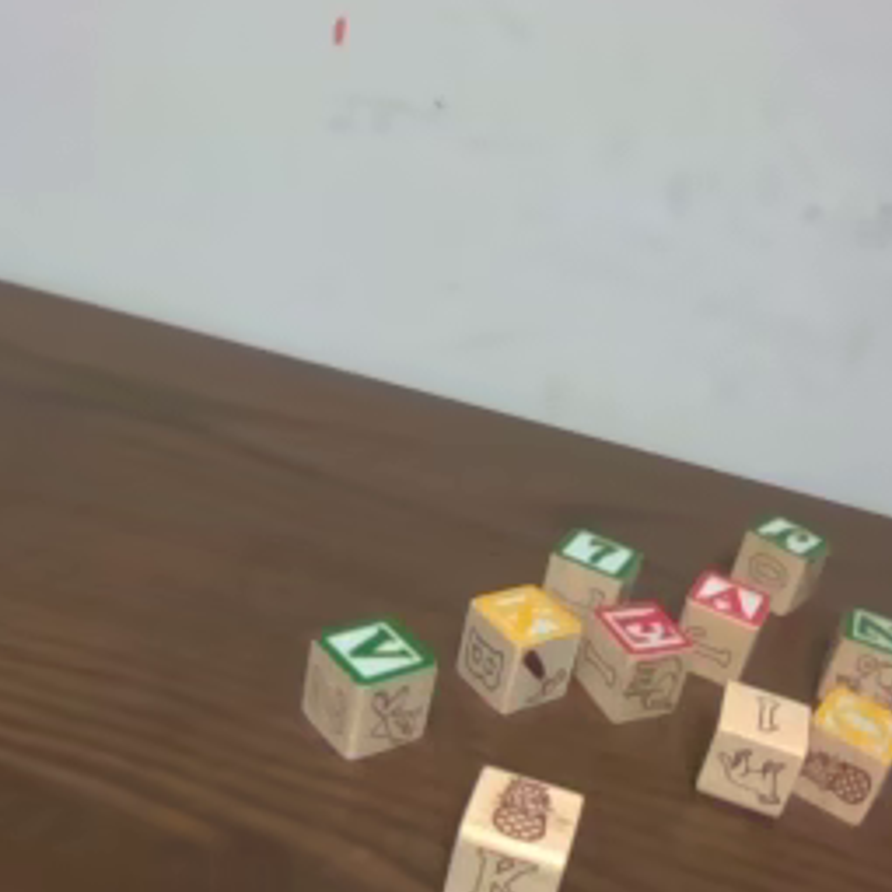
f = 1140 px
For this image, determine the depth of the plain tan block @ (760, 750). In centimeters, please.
37 centimeters
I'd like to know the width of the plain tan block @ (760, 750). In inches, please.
1 inch
